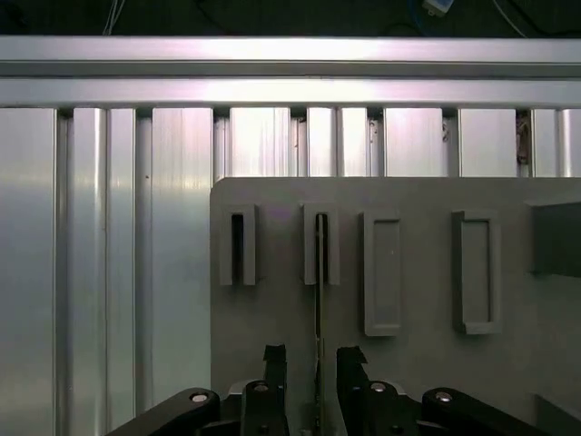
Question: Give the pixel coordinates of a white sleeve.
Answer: not found

